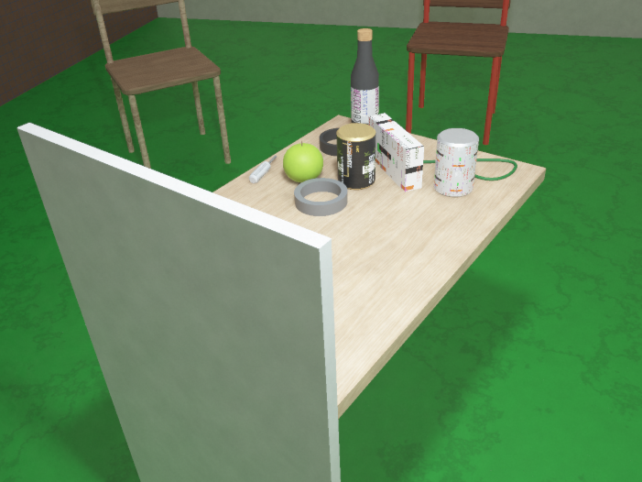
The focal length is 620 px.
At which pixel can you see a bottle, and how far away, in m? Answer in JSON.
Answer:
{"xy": [364, 81], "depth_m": 1.295}

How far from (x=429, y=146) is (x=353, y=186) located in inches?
9.67

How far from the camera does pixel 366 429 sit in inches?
66.12

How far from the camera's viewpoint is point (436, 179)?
3.817 feet

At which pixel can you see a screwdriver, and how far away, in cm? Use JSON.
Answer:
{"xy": [260, 170], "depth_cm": 123.7}

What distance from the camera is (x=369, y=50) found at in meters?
1.276

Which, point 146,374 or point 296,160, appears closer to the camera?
point 146,374

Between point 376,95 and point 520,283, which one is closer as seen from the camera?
point 376,95

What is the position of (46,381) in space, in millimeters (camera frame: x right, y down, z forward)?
(-835, 427, 1866)

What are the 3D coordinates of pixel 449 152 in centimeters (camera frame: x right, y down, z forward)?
(22.9, -15.8, 110.9)

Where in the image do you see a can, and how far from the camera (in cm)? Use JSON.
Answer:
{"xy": [356, 156], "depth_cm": 115.1}

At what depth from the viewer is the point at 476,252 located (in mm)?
1041

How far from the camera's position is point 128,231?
2.651 feet

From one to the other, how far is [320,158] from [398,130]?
0.161 metres

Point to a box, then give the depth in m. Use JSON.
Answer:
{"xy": [397, 152], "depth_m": 1.168}

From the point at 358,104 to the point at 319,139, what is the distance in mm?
122

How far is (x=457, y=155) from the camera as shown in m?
1.106

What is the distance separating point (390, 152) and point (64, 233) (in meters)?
0.610

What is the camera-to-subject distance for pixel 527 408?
1.717m

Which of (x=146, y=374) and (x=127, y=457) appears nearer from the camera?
(x=146, y=374)

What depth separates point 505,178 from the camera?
1.207m
